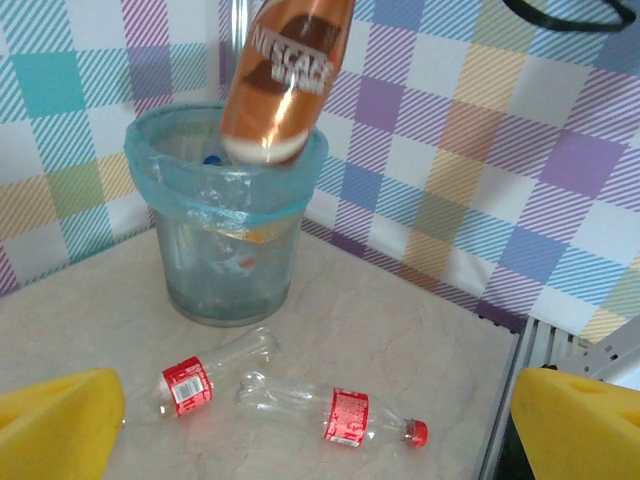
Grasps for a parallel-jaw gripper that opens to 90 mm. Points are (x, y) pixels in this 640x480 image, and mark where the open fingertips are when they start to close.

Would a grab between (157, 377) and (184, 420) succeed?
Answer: Yes

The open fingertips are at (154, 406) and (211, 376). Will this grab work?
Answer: Yes

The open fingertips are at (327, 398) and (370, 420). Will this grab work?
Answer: Yes

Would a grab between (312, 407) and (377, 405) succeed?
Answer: Yes

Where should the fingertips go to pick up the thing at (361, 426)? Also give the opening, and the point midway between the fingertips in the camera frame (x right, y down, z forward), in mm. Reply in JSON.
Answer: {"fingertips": [[320, 414], [372, 427]], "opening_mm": 67, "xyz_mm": [40, 223, 486]}

